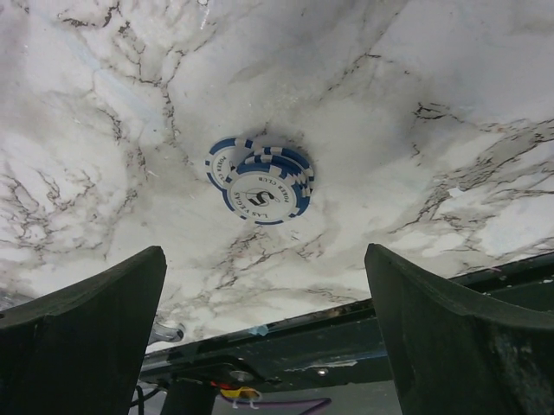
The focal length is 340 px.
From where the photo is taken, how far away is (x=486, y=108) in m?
0.140

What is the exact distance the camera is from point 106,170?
200 millimetres

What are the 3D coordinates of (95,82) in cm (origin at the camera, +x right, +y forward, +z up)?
(-8.7, 15.9, 6.0)

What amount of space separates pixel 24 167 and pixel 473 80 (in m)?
0.248

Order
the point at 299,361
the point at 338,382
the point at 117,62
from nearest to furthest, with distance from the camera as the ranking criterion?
the point at 117,62
the point at 299,361
the point at 338,382

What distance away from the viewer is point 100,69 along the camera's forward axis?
0.154 metres

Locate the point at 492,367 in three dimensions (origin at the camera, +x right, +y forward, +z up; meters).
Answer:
(0.040, 0.064, -0.030)

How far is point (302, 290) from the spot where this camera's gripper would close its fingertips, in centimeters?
12.6

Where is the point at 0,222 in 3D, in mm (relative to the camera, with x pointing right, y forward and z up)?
(-215, 258, -10)

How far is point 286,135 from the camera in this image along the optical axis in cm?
16.5

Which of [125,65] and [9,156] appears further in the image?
[9,156]

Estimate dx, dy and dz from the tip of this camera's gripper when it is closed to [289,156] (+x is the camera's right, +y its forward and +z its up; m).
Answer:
(0.011, 0.018, 0.046)

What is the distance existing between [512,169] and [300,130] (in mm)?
102

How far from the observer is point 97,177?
0.206 m

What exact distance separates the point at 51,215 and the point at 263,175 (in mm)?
178

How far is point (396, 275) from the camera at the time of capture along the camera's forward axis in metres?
0.115

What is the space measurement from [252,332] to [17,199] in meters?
0.235

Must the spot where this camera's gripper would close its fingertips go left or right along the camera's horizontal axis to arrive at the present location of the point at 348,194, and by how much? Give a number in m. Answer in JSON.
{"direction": "right", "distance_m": 0.044}

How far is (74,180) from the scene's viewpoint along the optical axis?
0.691ft

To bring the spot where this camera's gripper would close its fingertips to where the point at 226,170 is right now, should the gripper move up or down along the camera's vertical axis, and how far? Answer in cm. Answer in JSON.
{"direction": "up", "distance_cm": 4.0}

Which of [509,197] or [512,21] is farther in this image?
[509,197]

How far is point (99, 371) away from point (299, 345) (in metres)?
0.273

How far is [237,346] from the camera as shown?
0.371m

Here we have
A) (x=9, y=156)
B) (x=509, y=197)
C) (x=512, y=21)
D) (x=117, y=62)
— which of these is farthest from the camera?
(x=9, y=156)

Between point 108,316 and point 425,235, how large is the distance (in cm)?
17.1

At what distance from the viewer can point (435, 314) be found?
8.6cm

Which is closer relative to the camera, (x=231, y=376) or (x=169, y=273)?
(x=169, y=273)
